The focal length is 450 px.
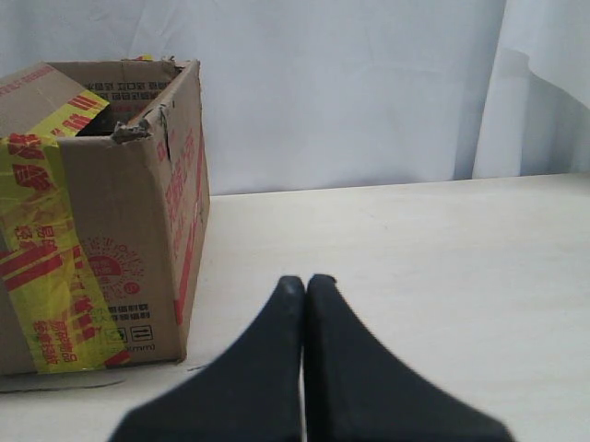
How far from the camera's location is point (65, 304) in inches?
12.56

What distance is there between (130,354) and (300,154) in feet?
1.28

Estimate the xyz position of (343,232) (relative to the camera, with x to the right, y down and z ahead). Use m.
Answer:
(0.060, 0.036, 0.551)

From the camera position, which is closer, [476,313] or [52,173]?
[52,173]

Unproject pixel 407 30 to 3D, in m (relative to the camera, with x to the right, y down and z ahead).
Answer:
(0.149, -0.227, 0.604)

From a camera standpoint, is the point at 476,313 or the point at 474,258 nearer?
the point at 476,313

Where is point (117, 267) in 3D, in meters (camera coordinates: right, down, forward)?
(-0.121, 0.045, 0.314)

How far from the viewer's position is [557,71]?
0.61 metres

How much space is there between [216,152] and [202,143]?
137mm

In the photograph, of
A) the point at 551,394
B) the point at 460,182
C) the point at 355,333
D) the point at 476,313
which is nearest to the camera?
the point at 355,333

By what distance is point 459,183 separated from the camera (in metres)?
0.67

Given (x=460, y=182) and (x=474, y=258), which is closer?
(x=474, y=258)

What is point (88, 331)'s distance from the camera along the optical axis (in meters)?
0.34

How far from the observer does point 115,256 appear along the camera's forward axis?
30.9 centimetres

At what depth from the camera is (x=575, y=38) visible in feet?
1.92

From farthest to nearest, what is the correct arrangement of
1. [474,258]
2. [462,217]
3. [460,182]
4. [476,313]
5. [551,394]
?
[460,182], [462,217], [474,258], [476,313], [551,394]

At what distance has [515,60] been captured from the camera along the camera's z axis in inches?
24.31

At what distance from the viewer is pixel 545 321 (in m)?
0.39

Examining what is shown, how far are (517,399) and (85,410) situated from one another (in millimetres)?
304

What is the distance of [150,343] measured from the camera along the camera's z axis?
34.9 cm

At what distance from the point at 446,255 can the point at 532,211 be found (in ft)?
0.55

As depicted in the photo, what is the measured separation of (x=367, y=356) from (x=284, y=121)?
585 millimetres

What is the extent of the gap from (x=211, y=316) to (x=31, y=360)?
5.57 inches
